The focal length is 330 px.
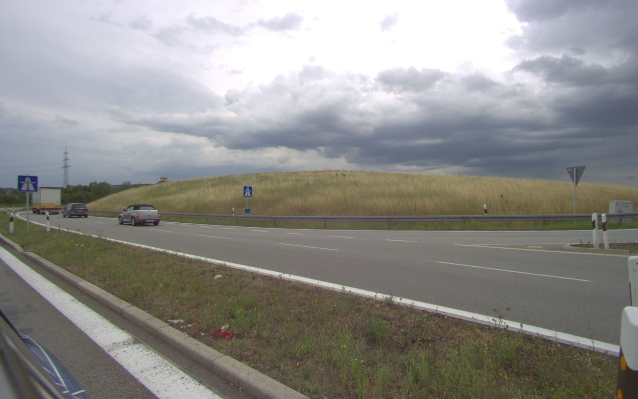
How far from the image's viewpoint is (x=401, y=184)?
37841mm

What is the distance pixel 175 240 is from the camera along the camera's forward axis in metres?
13.7

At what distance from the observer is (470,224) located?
20475 mm

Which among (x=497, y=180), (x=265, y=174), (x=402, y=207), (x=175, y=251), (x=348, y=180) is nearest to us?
(x=175, y=251)

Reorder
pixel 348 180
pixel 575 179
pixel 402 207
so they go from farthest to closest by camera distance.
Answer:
pixel 348 180
pixel 402 207
pixel 575 179

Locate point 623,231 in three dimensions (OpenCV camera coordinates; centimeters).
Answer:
(1413, 148, 1512)

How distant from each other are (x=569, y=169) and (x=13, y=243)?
85.5 feet

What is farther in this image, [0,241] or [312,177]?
[312,177]

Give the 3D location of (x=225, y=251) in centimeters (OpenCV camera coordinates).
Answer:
(-269, 158, 1005)

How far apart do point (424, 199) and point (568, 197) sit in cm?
989

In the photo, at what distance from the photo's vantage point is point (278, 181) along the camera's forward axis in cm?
4975

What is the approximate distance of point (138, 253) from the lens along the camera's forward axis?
9182 millimetres

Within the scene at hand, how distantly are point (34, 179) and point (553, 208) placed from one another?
3091cm

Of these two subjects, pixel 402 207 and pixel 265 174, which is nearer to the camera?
pixel 402 207

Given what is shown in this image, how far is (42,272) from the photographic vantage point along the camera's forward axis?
710cm

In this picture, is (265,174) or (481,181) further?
(265,174)

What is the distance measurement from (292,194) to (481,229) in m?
23.9

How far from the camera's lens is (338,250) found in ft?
33.5

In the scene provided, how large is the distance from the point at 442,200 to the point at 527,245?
639 inches

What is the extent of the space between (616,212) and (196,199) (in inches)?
1589

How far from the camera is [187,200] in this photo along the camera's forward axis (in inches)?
1665

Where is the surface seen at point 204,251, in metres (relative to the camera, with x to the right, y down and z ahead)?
(-3.30, 1.57, 10.03)

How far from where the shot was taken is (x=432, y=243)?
12.0m
